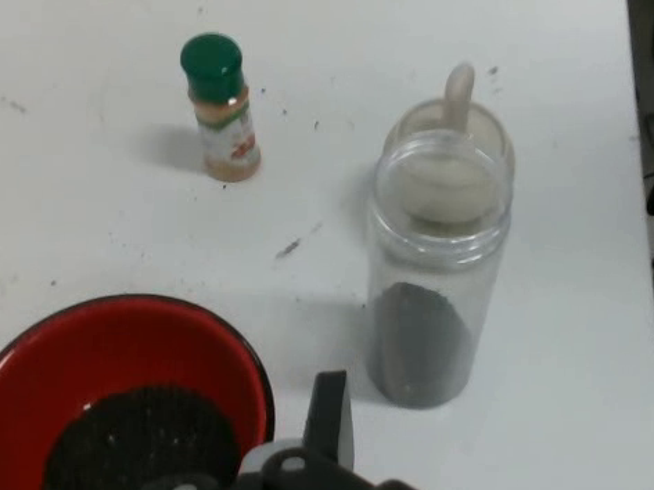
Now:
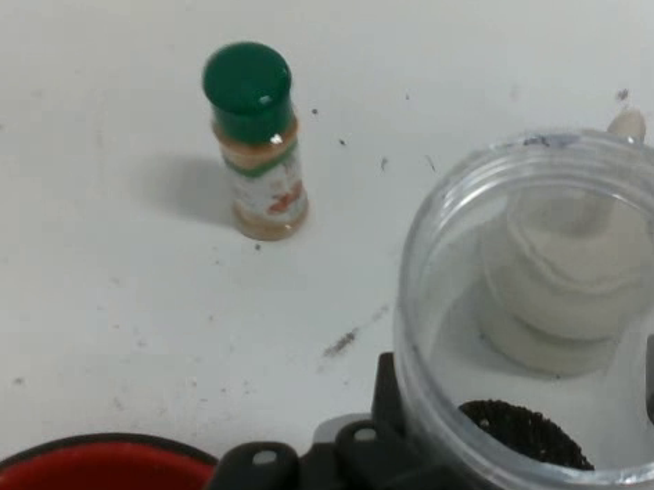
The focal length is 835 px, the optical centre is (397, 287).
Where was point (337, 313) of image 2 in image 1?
[284, 230]
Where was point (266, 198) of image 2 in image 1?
[229, 146]
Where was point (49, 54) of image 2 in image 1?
[59, 56]
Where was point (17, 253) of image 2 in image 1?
[46, 198]
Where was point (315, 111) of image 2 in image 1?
[263, 90]
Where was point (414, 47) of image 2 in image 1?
[337, 42]
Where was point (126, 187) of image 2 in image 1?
[124, 149]
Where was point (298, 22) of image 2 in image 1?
[248, 26]
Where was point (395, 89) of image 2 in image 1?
[323, 72]
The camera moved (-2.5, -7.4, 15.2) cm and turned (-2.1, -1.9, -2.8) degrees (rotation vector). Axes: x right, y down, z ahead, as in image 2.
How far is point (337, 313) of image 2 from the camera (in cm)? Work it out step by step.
Match in image 1: (284, 230)
Lens distortion: small
With the camera's turn undone = (284, 230) rotated by (2.1, 1.9, 2.8) degrees = (315, 195)
Parallax in y = 195 - 313 = -118 px
Pixels from centre = 195 - 287 = -92 px
Depth = (focal length * move down - pixels from centre * move ahead) / parallax = (835 * (-7.4) - (-92) * 15.2) / (-118) = (-6179 - (-1398.4)) / (-118) = -4780.6 / (-118) = 40.5 cm
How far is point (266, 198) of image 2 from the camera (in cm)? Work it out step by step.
Match in image 1: (229, 146)
Lens distortion: small
With the camera's turn undone = (229, 146) rotated by (2.1, 1.9, 2.8) degrees = (264, 108)
Parallax in y = 108 - 198 = -90 px
Pixels from centre = 108 - 287 = -179 px
Depth = (focal length * move down - pixels from centre * move ahead) / parallax = (835 * (-7.4) - (-179) * 15.2) / (-90) = (-6179 - (-2720.8)) / (-90) = -3458.2 / (-90) = 38.4 cm
